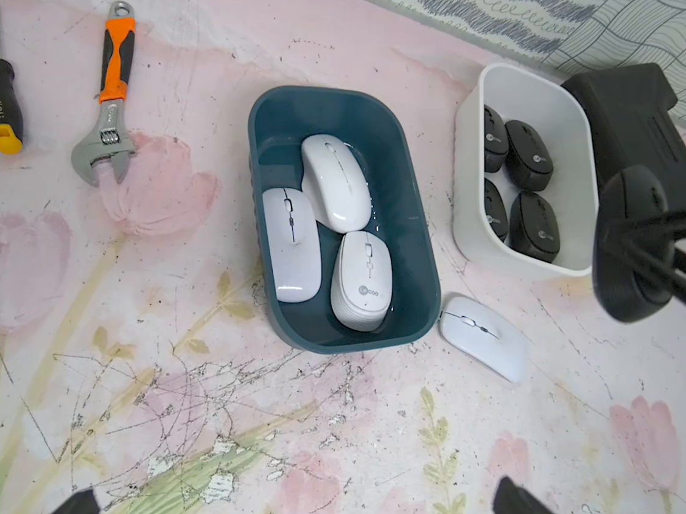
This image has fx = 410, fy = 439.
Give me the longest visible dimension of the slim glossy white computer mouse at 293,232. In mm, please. 108
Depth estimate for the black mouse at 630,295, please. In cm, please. 26.3
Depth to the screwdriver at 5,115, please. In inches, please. 13.8
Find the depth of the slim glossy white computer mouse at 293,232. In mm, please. 397
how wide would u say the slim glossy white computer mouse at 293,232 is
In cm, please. 4.9
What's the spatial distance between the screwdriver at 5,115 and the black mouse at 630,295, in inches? 19.4
